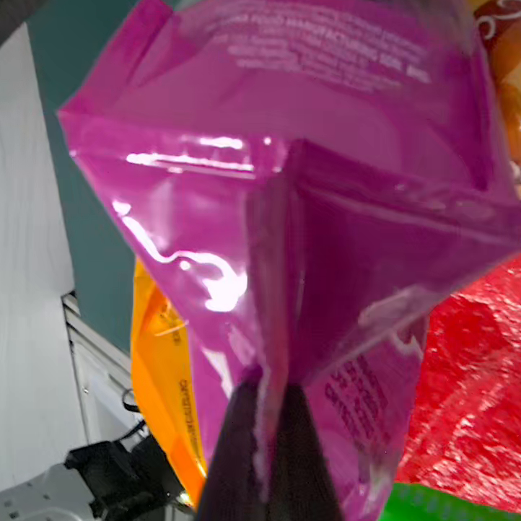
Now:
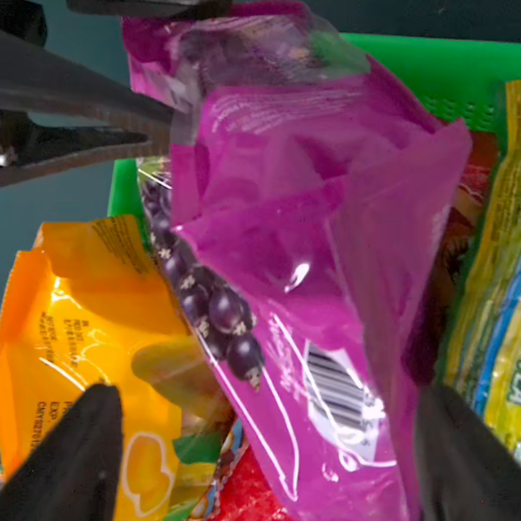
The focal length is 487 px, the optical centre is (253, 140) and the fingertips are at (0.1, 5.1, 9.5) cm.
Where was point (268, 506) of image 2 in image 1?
[445, 425]
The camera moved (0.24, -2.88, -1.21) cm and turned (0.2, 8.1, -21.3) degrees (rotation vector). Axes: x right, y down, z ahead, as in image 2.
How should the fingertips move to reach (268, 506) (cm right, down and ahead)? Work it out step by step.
In image 1: (445, 425)
Lens distortion: small, but non-square pixels can throw off triangulation
Depth ≈ 19.3 cm
Right of the camera ≈ 0.6 cm
Down from the camera ≈ 13.6 cm
Offset = (right, down, depth) - fingertips = (0.6, 13.6, 19.3) - (0.1, 5.1, 9.5) = (0.5, 8.5, 9.8) cm
Between the fingers? no
